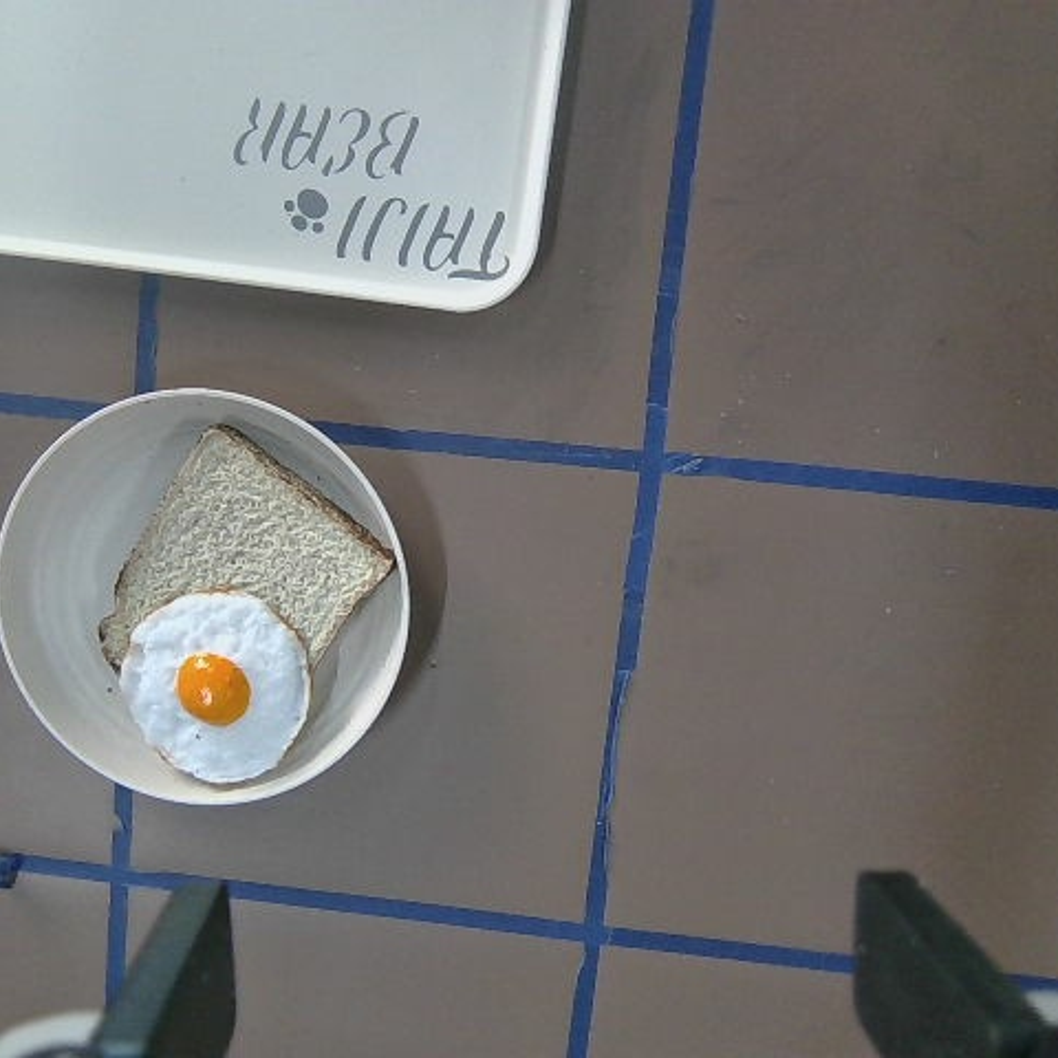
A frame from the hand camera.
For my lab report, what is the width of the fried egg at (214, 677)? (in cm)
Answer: The fried egg at (214, 677): about 9.1 cm.
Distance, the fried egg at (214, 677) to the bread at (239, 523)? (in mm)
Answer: 73 mm
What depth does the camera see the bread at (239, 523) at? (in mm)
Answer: Somewhere near 481 mm.
